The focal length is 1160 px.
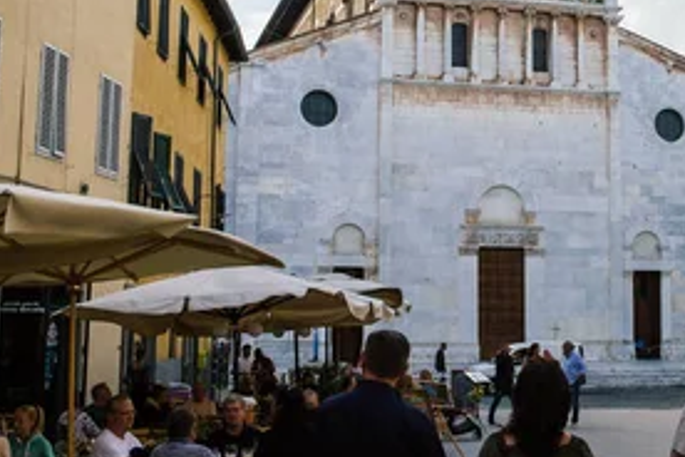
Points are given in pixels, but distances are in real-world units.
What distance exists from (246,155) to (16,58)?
1897 cm

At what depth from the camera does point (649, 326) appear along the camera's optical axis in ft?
114

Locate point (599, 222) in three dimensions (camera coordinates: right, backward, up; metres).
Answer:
(7.69, -34.67, 0.19)

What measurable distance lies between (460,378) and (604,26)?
1721 cm

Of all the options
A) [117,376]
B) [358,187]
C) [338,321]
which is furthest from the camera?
[358,187]

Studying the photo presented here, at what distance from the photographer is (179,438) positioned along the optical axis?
8094 mm

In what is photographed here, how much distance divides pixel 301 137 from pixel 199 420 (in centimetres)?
2125

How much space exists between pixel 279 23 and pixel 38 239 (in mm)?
49483

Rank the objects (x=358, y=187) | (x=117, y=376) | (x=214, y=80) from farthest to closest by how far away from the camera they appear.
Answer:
(x=358, y=187) > (x=214, y=80) > (x=117, y=376)

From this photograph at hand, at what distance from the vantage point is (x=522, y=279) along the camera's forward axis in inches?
1343

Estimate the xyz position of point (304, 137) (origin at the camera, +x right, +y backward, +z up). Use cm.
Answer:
(-111, -3330, 262)

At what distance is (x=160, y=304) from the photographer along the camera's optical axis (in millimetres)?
10856

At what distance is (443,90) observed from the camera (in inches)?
1352

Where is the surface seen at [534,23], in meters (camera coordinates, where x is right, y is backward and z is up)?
(5.85, -35.00, 6.23)

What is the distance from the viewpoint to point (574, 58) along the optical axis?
35.1m

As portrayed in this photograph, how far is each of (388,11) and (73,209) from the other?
28.5 m

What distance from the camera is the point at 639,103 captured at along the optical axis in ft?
116

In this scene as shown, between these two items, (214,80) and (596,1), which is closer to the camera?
(214,80)

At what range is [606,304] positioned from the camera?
3427 centimetres

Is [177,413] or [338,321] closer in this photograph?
[177,413]

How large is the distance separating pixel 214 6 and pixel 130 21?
28.5 ft

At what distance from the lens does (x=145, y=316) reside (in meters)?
12.6
